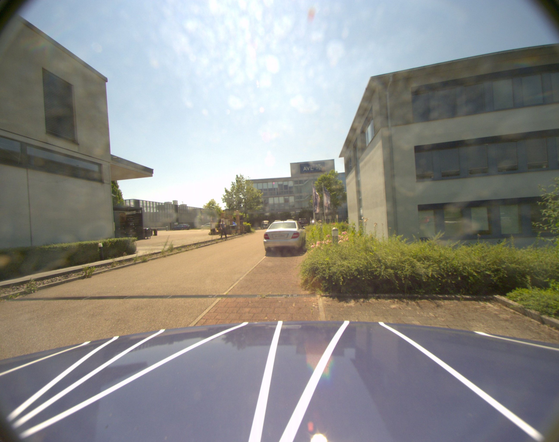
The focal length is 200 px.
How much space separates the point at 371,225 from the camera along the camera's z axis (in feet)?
46.7

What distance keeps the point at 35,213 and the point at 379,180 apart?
15.8 metres

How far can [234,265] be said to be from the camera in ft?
24.5

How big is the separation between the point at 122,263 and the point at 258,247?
21.6 ft

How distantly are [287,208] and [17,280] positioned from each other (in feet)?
137

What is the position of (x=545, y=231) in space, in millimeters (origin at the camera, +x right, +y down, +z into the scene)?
(7649, 245, 5663)

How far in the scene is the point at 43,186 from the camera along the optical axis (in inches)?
296

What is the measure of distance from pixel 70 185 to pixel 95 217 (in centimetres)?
161

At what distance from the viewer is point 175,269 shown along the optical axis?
291 inches

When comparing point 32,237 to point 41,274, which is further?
point 32,237

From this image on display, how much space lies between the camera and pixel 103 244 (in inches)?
337

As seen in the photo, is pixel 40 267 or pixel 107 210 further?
pixel 107 210

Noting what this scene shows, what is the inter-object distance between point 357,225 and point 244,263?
14.4m

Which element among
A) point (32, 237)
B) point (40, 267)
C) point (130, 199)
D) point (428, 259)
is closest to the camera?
point (428, 259)

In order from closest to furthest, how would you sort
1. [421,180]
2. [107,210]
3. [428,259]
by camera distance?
[428,259] < [107,210] < [421,180]

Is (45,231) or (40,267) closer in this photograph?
(40,267)

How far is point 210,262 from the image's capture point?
27.2 feet

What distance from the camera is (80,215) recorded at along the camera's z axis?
343 inches

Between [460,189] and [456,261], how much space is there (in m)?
9.27

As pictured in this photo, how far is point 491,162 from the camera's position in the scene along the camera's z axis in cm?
1008

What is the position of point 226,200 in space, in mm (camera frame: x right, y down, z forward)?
(-9824, -4159, 35880)

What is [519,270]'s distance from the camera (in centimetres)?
340

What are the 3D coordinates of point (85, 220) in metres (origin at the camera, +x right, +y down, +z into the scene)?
(-8.82, -0.11, 8.87)
